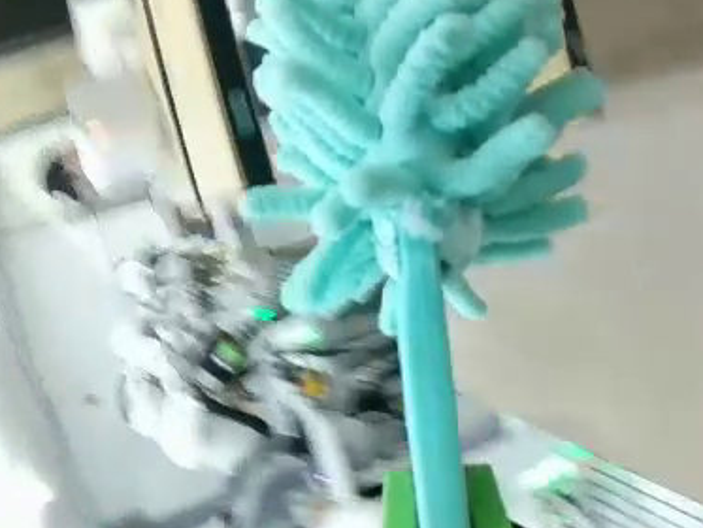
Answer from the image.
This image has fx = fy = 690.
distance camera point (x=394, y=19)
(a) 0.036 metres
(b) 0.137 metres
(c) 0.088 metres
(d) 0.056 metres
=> b
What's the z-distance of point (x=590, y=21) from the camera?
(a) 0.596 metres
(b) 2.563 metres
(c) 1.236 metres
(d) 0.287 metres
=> a
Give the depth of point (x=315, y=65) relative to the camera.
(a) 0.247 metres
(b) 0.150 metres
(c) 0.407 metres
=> b
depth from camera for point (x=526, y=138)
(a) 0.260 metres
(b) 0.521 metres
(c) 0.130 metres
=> c
